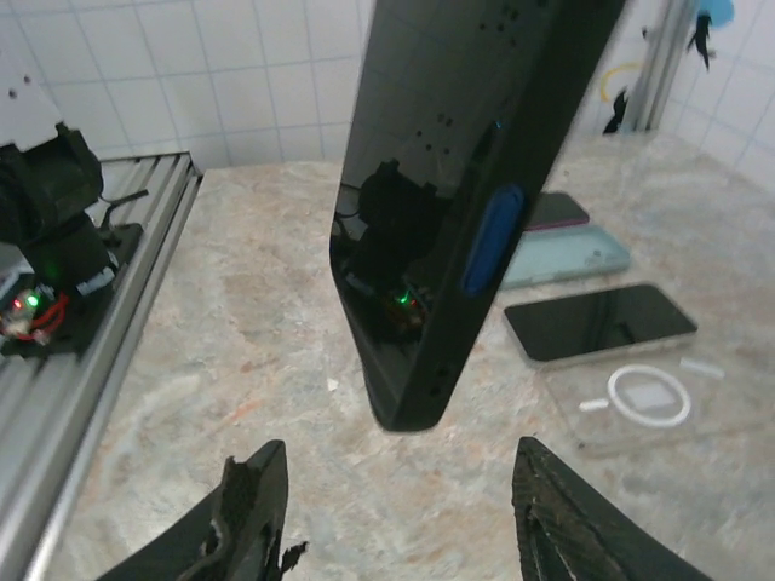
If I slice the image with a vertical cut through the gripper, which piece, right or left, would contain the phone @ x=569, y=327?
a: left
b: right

b

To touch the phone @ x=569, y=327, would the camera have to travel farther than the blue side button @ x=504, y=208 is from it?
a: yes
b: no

a

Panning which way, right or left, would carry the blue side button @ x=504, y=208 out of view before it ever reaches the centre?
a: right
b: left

b

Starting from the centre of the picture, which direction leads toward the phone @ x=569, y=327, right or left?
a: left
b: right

b

